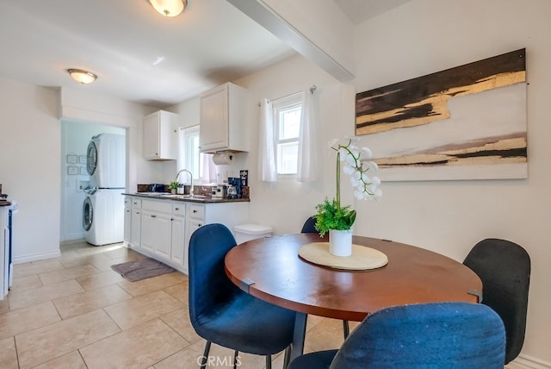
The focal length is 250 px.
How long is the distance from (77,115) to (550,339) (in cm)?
566

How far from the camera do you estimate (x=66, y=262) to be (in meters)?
3.59

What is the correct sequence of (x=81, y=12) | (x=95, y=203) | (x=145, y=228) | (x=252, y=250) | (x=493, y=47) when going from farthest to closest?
(x=95, y=203)
(x=145, y=228)
(x=81, y=12)
(x=493, y=47)
(x=252, y=250)

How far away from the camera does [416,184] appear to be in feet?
6.53

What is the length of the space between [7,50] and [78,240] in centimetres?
353

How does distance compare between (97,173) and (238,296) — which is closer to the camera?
(238,296)

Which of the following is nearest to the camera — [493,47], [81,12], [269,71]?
[493,47]

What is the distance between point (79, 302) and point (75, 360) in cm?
98

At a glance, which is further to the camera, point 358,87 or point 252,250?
point 358,87

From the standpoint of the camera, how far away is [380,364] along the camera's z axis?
448mm

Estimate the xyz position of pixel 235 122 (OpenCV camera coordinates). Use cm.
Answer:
(-52, -79, 322)

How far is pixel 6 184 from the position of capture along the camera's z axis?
3498 millimetres

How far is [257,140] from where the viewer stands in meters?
3.23

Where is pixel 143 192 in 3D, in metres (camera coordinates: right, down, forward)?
(-2.45, 0.15, 4.62)

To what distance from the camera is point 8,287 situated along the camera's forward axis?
2.54 metres

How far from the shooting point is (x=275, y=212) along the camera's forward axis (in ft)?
9.88

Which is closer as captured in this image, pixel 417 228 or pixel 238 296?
pixel 238 296

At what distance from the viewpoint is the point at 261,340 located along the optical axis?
1.05 metres

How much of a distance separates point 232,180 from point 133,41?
191cm

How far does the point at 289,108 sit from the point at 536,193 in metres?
2.26

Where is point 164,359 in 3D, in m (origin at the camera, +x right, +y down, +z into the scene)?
(-0.73, 1.15, 1.64)

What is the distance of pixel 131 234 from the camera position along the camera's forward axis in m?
4.19

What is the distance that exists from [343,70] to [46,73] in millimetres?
3844
